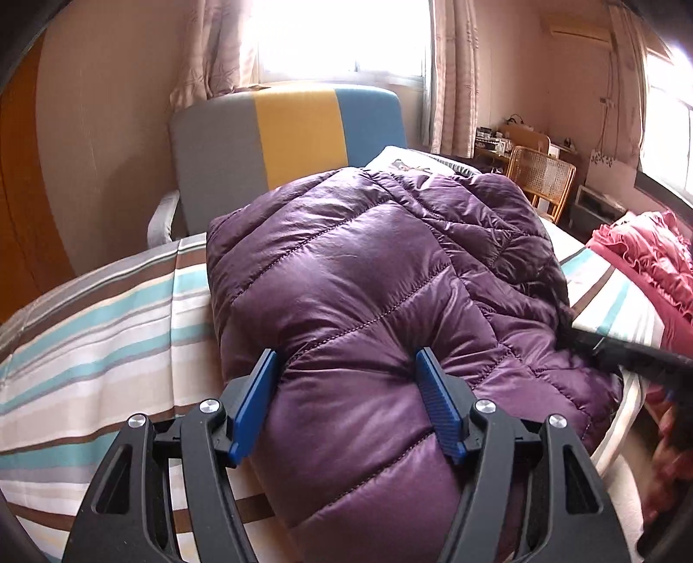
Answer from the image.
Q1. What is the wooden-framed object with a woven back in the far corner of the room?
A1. A chair

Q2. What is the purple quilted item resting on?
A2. A striped bed

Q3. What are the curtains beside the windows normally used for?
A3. They are used to block light and give privacy.

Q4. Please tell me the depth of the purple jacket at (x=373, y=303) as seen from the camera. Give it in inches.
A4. Seen from the camera, the purple jacket at (x=373, y=303) lies at a depth of 5.4 inches.

